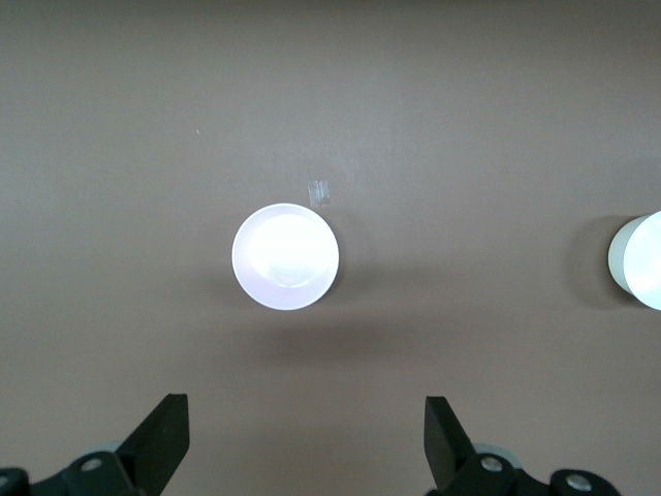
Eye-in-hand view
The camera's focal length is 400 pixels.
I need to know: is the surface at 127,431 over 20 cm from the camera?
yes
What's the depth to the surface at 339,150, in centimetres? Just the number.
48
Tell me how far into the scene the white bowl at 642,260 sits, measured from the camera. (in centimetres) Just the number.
48
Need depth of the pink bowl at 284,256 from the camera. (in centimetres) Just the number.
49
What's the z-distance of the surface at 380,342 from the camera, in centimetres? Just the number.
50
